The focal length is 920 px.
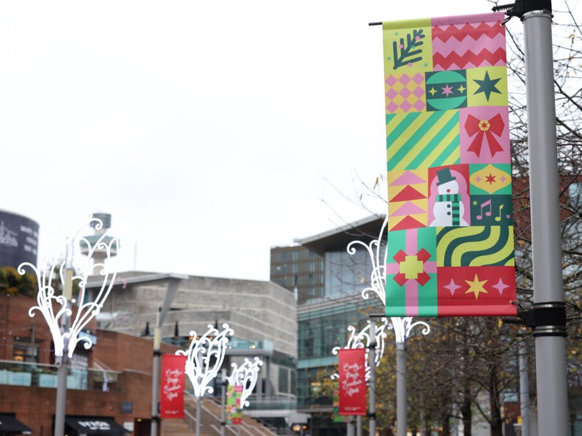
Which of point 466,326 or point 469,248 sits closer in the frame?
point 469,248

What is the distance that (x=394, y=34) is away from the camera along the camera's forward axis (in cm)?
754

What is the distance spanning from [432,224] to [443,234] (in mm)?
136

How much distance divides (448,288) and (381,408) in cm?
3534

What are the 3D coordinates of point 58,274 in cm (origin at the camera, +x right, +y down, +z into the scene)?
(-1632, 396, 6445)

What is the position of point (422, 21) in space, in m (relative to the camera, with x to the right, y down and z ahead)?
(1.08, -1.61, 7.52)

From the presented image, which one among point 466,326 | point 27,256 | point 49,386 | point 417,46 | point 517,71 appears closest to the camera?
point 417,46

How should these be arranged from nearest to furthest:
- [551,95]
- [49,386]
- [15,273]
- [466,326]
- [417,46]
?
[551,95] < [417,46] < [466,326] < [49,386] < [15,273]

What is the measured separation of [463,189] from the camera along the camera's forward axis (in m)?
7.14

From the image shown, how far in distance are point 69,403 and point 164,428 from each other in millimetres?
14525

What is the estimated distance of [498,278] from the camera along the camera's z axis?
6983mm

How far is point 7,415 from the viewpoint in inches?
1708

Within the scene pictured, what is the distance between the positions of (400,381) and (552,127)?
14039 mm

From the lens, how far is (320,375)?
5074 centimetres

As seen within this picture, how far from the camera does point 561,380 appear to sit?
5.92 meters

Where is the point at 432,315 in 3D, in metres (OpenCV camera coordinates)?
(1.11, 0.77, 7.17)

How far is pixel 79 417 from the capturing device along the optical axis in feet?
156

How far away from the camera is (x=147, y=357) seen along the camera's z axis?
6834 cm

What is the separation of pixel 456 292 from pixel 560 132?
8.35m

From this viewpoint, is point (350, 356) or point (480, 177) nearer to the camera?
point (480, 177)

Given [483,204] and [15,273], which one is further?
[15,273]

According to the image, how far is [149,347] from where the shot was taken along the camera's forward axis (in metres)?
68.7

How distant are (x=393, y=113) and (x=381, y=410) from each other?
3619cm
